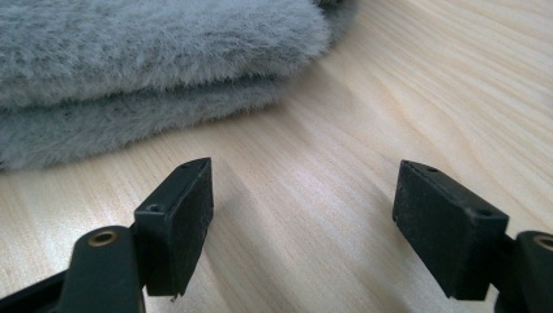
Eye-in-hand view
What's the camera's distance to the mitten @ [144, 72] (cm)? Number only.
10.2

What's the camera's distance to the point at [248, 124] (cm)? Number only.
12.6

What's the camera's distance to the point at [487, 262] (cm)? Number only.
6.2

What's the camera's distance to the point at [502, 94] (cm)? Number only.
13.4

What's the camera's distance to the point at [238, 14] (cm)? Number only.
10.3

